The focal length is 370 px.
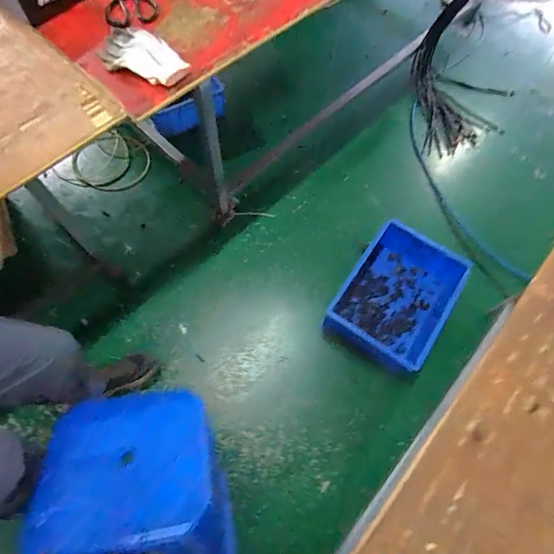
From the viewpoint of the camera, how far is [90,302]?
142.0 centimetres

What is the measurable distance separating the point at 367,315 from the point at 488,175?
0.954 metres

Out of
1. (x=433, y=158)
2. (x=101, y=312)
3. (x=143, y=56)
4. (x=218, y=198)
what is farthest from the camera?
(x=433, y=158)

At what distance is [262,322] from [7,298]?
0.940m

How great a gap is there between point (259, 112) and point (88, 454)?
1.624m

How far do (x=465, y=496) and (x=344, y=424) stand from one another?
0.761m

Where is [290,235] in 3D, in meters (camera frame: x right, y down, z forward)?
(0.058, -0.180, 1.596)

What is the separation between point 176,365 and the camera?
1359mm

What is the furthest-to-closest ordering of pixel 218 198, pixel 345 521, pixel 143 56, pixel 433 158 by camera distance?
1. pixel 433 158
2. pixel 218 198
3. pixel 345 521
4. pixel 143 56

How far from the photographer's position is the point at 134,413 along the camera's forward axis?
822 mm

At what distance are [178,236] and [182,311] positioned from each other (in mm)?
338

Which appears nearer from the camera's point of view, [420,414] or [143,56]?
[143,56]

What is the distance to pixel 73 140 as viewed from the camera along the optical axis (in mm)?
759

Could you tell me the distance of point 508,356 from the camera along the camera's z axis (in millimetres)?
629

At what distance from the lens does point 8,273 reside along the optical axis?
139.0 centimetres

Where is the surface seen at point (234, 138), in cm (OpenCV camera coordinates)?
(-21.6, -69.7, 185.2)

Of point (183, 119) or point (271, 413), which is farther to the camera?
point (183, 119)

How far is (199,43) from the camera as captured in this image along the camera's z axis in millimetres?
873

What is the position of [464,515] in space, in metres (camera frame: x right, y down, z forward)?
(0.268, 0.341, 0.526)

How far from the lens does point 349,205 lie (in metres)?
1.709

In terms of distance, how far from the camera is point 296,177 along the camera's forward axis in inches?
66.88

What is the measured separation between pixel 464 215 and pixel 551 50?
1348mm
